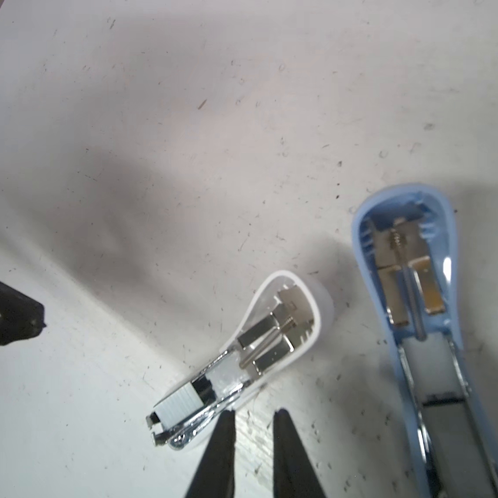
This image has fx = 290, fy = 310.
Q1. If I drag the blue stapler at (424, 361) straight away from the staples at (181, 402), which way does it move in the image, right or left?
A1. right

Q2. To start with the rightmost of the two items in the image, which should the arm pick up, the blue stapler at (424, 361) or the staples at (181, 402)?
A2. the blue stapler

